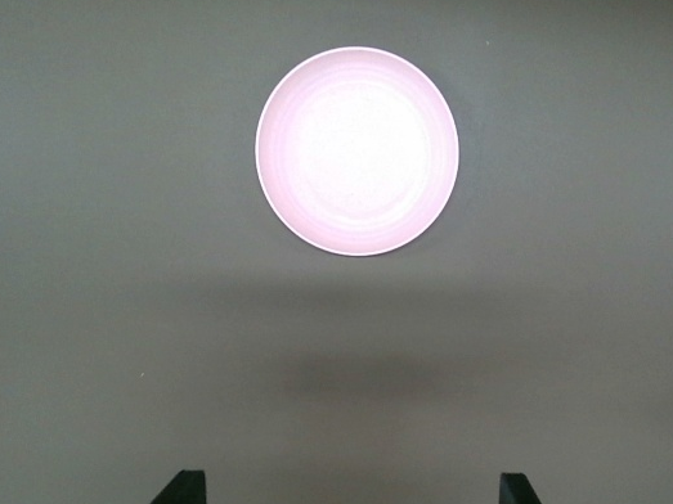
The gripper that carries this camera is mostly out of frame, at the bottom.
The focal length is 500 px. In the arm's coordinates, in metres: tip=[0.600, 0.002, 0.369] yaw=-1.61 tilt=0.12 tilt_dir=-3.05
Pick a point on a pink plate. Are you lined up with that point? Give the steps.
Pink plate: at (358, 144)
Going straight down, the gripper lands at: (370, 280)
Gap right in the picture ≈ -0.009 m
Gap up in the picture ≈ 0.139 m
Picture right, in the arm's axes = (cos(yaw), sin(yaw)) = (cos(-1.61), sin(-1.61)) = (-0.039, -0.999)
Picture up, in the arm's axes = (-sin(yaw), cos(yaw)) = (0.999, -0.039)
Move = gap right × picture right + gap up × picture up = -0.009 × (-0.039, -0.999) + 0.139 × (0.999, -0.039) = (0.139, 0.004) m
Goal = tip + move = (0.600, 0.002) + (0.139, 0.004) = (0.739, 0.006) m
Distance to move = √(0.139² + 0.004²) = 0.139 m
Lined up (within 0.02 m)? 0.139 ≥ 0.02, so no
